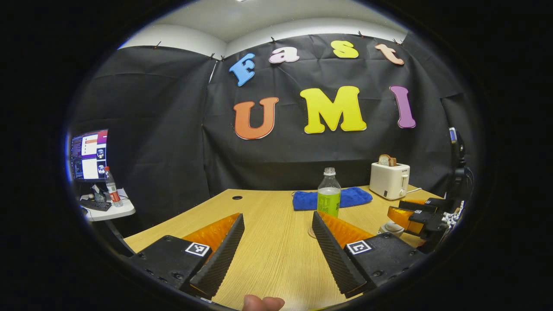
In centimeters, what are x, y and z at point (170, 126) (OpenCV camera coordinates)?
(-65.3, -22.9, 65.0)

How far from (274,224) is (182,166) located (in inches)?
26.77

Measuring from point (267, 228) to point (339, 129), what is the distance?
596 mm

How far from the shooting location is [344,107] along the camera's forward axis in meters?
0.62

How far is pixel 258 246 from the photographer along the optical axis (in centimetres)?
26.9

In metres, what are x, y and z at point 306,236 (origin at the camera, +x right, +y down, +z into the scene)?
(0.080, 0.229, 0.300)

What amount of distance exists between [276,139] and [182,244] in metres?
0.71

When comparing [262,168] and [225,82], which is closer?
[262,168]

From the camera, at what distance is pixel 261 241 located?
0.950 feet

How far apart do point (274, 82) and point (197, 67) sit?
736 millimetres

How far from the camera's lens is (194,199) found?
739 mm

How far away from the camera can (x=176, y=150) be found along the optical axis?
2.240 ft

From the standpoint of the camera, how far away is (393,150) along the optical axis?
55.6 centimetres

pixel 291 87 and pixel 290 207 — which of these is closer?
pixel 290 207

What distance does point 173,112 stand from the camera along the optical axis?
665mm

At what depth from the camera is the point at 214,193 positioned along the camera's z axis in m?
0.86

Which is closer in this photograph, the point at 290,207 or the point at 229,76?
the point at 290,207
